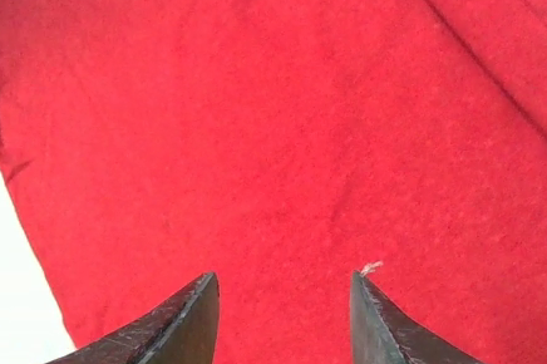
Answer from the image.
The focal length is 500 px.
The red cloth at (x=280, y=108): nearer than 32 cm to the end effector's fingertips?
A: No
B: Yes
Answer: B
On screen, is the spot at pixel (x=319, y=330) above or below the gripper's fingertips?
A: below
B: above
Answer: A
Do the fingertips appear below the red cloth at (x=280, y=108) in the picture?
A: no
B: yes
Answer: B
